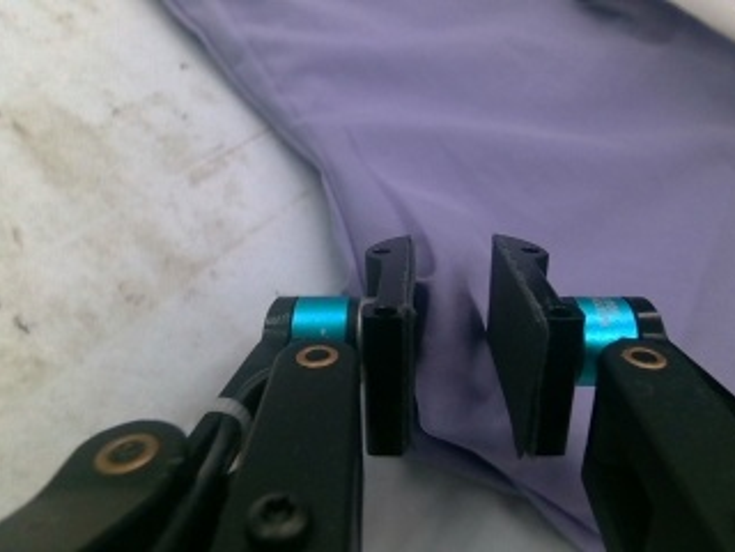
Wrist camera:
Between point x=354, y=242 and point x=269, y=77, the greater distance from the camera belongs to point x=269, y=77.
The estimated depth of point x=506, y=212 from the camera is 128 millimeters.
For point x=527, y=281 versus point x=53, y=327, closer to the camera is point x=527, y=281.
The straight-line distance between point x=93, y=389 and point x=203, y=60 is 102 millimeters.
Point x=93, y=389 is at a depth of 98 millimeters.
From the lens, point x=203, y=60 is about 153 millimeters away.
